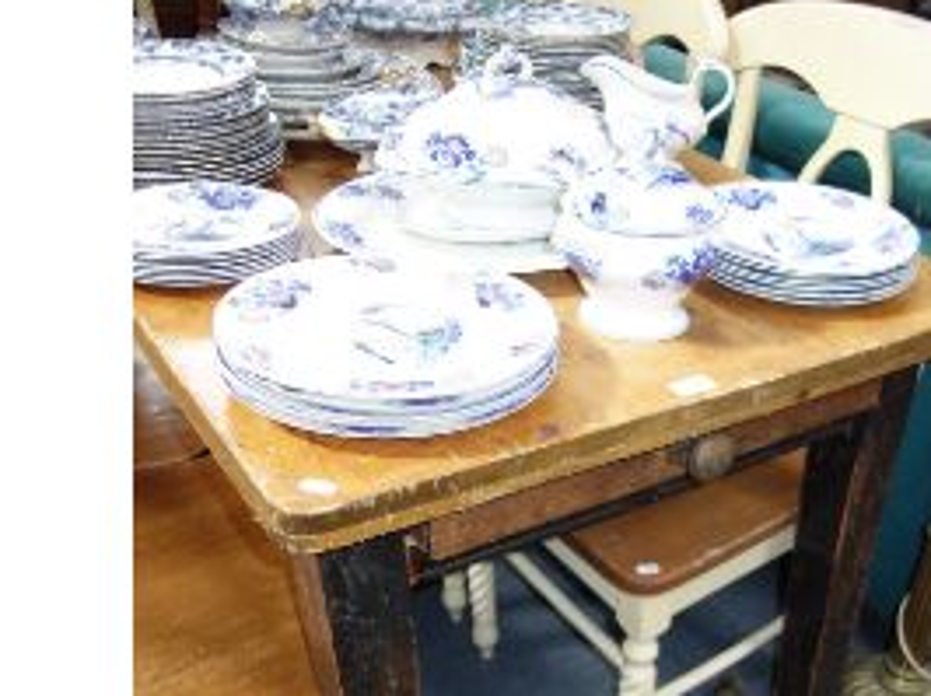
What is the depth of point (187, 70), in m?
1.14
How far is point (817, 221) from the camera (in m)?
1.04
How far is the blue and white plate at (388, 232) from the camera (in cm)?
100.7
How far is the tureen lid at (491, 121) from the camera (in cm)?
94.3
